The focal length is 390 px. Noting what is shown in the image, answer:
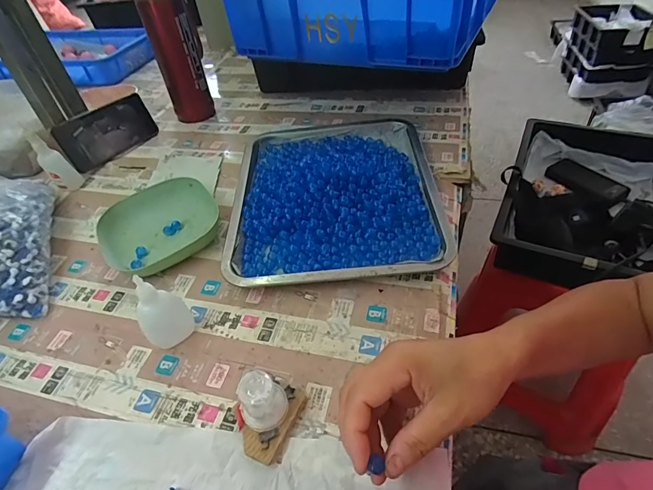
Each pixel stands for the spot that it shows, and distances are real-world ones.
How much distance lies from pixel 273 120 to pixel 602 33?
5.543ft

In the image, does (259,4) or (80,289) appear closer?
(80,289)

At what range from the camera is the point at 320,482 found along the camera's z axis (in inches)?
11.77

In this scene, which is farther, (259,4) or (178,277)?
(259,4)

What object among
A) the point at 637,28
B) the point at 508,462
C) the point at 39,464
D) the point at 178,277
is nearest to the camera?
the point at 39,464

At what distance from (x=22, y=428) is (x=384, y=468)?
0.33m

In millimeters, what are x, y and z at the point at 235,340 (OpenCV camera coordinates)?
(-93, 97, 396)

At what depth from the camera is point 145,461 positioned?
0.32 meters

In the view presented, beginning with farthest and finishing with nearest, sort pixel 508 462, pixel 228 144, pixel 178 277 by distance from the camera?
1. pixel 228 144
2. pixel 178 277
3. pixel 508 462

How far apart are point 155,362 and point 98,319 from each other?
0.10 meters

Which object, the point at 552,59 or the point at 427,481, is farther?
the point at 552,59

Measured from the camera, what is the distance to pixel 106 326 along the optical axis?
1.389 ft

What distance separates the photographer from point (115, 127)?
2.138 ft

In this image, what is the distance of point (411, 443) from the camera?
25.7 centimetres

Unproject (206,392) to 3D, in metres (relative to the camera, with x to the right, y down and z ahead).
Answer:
(-0.112, 0.136, 0.361)

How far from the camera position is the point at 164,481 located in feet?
1.02

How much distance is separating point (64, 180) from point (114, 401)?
0.39 m

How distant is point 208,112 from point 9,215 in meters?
0.38

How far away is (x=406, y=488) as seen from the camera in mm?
287

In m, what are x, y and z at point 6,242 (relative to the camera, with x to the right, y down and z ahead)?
(-0.363, -0.003, 0.441)

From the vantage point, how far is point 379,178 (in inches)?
19.54

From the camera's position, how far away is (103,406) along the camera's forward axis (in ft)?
1.18

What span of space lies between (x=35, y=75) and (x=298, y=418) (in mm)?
603
